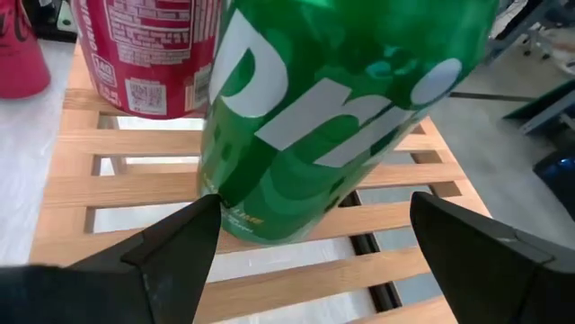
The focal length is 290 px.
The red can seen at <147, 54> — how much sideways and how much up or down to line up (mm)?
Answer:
Left by 66 mm, up by 55 mm
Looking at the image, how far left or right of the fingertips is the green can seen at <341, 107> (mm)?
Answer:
Right by 2 mm
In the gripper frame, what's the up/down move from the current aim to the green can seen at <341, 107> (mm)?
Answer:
Up by 44 mm
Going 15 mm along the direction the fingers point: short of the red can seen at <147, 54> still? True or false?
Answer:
True
